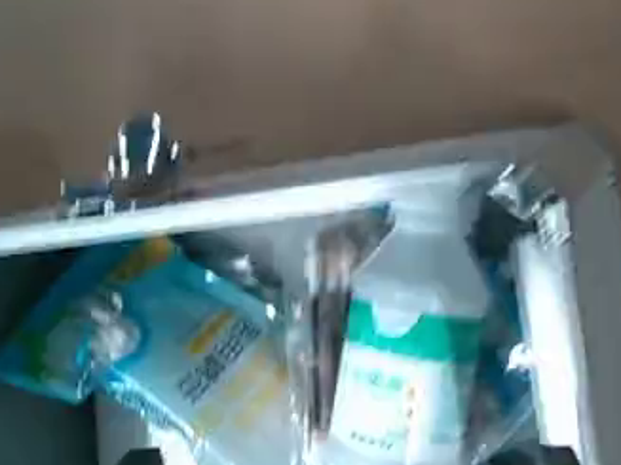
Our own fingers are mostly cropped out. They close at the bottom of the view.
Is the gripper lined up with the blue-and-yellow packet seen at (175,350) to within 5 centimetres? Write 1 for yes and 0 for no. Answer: 0
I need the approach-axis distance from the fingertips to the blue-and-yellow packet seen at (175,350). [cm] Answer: To be level with the blue-and-yellow packet seen at (175,350), the gripper must still advance 13.3 centimetres.
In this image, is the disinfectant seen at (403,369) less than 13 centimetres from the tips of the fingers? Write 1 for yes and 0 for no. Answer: 1
